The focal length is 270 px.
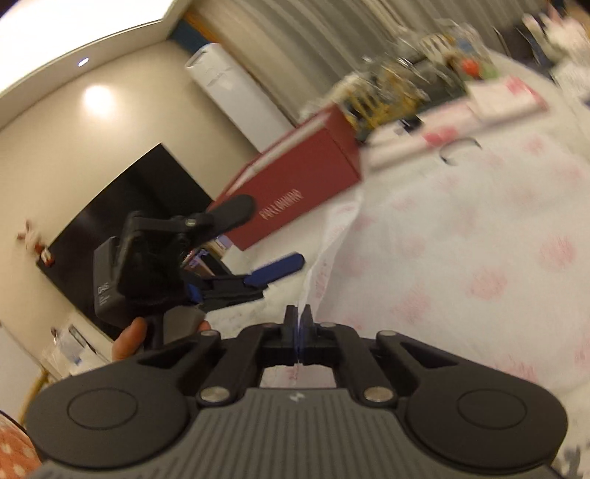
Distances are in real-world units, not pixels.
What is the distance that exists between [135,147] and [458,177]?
2.160 meters

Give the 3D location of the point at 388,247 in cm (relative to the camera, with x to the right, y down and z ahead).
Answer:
(8.9, -0.7, 26.9)

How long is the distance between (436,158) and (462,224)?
0.491 ft

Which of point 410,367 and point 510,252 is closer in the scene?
point 410,367

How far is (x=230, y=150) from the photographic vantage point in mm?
2205

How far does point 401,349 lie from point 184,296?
0.604ft

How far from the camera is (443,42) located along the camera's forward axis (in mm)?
525

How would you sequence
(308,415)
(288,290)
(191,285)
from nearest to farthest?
(308,415)
(191,285)
(288,290)

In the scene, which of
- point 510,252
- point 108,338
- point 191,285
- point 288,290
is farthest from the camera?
point 108,338

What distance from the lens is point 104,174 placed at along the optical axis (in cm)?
153.7

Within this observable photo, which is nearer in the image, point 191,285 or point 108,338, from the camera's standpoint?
point 191,285

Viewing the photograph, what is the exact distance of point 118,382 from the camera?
5.2 cm

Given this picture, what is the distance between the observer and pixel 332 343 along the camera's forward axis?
0.303 feet

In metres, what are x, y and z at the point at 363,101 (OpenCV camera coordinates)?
(0.146, -0.353, 0.555)

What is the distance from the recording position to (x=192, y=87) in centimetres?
209.7

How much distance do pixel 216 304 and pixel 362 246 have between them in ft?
0.554

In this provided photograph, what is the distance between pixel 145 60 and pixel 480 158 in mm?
2902

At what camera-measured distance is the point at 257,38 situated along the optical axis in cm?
182.7

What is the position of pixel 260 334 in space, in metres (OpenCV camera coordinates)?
(-0.014, 0.028, 0.091)

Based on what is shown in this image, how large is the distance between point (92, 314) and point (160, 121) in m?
1.568

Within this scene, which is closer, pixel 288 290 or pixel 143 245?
pixel 143 245

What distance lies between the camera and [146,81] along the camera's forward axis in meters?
1.826

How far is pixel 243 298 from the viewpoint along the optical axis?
0.271 m
